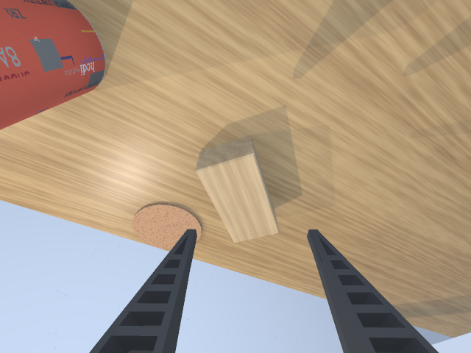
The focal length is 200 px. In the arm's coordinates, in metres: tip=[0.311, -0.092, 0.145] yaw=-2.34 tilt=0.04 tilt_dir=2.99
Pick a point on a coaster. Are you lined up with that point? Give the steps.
Coaster: pixel (164, 224)
Going straight down, the gripper lands at: (246, 178)
Error right in the image ≈ -0.101 m
Error up in the image ≈ -0.097 m
Image right, in the arm's axes = (cos(yaw), sin(yaw)) = (cos(-2.34), sin(-2.34)) = (-0.696, -0.718)
Image up, in the arm's axes = (-sin(yaw), cos(yaw)) = (0.718, -0.696)
Move = error right × image right + error up × image up = -0.101 × (-0.696, -0.718) + (-0.097) × (0.718, -0.696) = (0.001, 0.140) m
Target = tip + move = (0.311, -0.092) + (0.001, 0.140) = (0.312, 0.048) m
Distance to move = √(0.001² + 0.140²) = 0.140 m
Lined up (within 0.02 m)? 0.140 ≥ 0.02, so no
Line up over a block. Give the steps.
Block: pixel (238, 189)
Going straight down, the gripper lands at: (246, 178)
Error right in the image ≈ -0.007 m
Error up in the image ≈ -0.013 m
Image right, in the arm's axes = (cos(yaw), sin(yaw)) = (cos(-2.34), sin(-2.34)) = (-0.696, -0.718)
Image up, in the arm's axes = (-sin(yaw), cos(yaw)) = (0.718, -0.696)
Move = error right × image right + error up × image up = -0.007 × (-0.696, -0.718) + (-0.013) × (0.718, -0.696) = (-0.004, 0.014) m
Target = tip + move = (0.311, -0.092) + (-0.004, 0.014) = (0.307, -0.078) m
Distance to move = √((-0.004)² + 0.014²) = 0.015 m
Lined up to begin with (within 0.02 m)? 0.015 < 0.02, so yes
